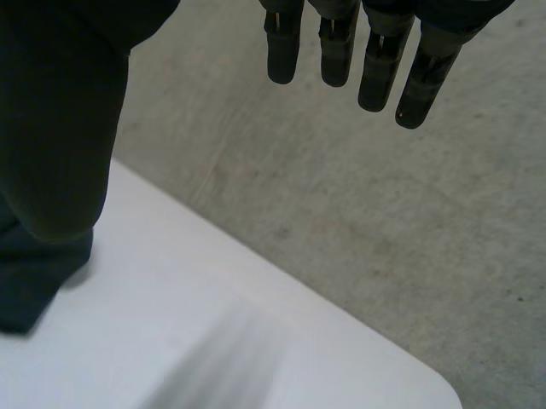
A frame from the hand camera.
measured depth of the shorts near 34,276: 15 in
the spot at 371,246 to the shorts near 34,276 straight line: 22 in
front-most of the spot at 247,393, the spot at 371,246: The spot at 247,393
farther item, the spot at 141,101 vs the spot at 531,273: The spot at 141,101
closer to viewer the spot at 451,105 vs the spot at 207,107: The spot at 451,105
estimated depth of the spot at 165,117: 29 in
